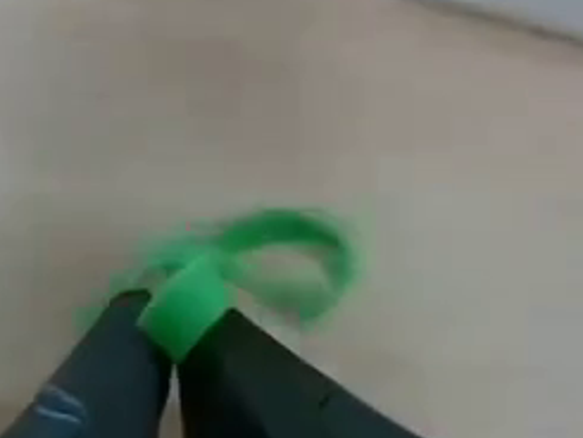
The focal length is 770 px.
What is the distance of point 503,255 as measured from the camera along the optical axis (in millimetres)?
142

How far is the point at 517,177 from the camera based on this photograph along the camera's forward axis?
144mm

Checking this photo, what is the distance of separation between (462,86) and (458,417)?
0.182 feet

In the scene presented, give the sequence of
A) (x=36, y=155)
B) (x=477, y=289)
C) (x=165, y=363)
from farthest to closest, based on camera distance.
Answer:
1. (x=477, y=289)
2. (x=36, y=155)
3. (x=165, y=363)

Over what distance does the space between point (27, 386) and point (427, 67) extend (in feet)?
0.280

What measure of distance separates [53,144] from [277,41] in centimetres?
4.2

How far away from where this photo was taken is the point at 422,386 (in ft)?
0.441

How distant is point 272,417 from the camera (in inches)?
2.81

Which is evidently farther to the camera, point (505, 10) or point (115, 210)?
point (505, 10)

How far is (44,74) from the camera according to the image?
119 mm

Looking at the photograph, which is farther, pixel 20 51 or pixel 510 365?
pixel 510 365

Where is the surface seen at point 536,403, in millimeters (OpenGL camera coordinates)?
(39, -30, -141)

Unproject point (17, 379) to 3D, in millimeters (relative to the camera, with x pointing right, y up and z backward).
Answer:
(-42, -25, -113)

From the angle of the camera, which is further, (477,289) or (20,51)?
(477,289)

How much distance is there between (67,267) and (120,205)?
1.3cm

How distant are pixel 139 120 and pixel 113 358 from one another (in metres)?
0.054

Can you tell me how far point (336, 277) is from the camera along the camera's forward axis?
0.132 m

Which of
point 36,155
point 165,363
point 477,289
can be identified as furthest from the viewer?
point 477,289

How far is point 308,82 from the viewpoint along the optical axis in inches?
5.27

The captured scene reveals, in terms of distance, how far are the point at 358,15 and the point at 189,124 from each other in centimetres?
3.6

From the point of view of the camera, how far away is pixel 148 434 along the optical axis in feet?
0.219

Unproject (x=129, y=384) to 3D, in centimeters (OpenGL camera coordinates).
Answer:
(-1.6, -1.6, -7.4)

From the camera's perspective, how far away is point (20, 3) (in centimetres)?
11.9
